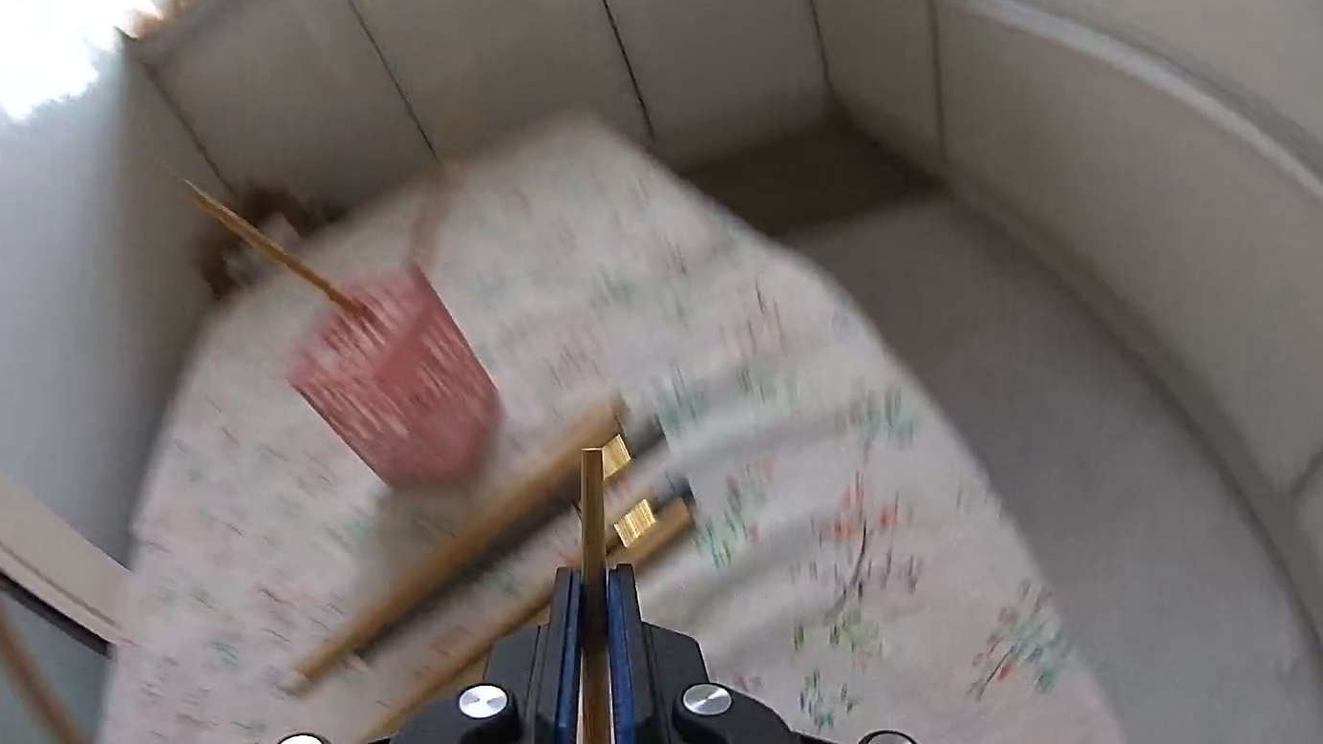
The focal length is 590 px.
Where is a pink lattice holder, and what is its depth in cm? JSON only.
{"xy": [394, 378], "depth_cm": 28.1}
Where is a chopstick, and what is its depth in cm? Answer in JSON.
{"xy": [596, 426], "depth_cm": 32.2}
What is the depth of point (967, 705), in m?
0.171
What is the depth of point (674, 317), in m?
0.363
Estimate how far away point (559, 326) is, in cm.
40.1
